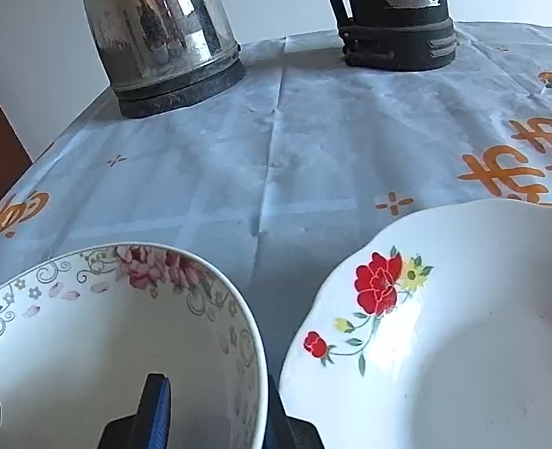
For this image, determine the depth of pixel column 399, row 32. No need to be exact.
=> Estimated at 366mm.
quick q: pixel column 159, row 302 under 90mm from the cam?
=> no
i need the depth for pixel column 509, row 285
No need to be exact.
=> I'd estimate 156mm.
In three-dimensional space, how far apart are pixel column 509, row 285 and pixel column 159, row 302? No need to be exact.
=> Around 149mm.
Depth reading at pixel column 231, row 58? No need to be exact.
=> The camera is 444mm from pixel column 231, row 58.
Is pixel column 42, row 184 set back farther from the camera than pixel column 437, row 401?
=> yes
